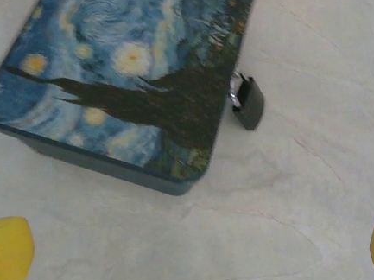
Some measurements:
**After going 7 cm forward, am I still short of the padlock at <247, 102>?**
yes

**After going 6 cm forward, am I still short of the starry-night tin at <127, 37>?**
yes

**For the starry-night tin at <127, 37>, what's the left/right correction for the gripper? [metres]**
0.043 left

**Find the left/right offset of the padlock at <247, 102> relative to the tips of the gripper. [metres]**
0.035 right

